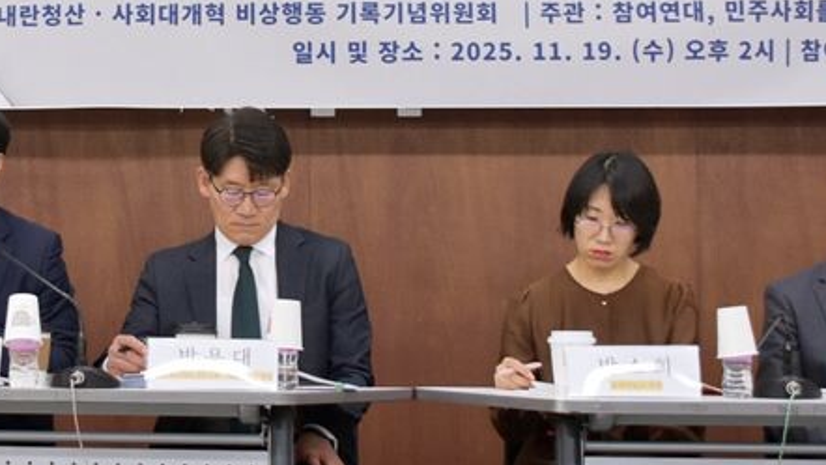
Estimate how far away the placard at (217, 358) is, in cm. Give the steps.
Endpoints: (147, 361), (278, 363)
True size: about 25.1 cm
Size in pixels = sqrt((278 - 147)^2 + (363 - 361)^2) = 131 px
Focal length: about 1750 px
Depth = focal length * true size / size in pixels = 1750 * 25.1 / 131 = 335.3 cm
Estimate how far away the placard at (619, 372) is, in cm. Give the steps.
Endpoints: (554, 372), (700, 372)
True size: about 26.7 cm
Size in pixels = 700 - 554 = 146 px
Depth = focal length * true size / size in pixels = 1750 * 26.7 / 146 = 320.0 cm
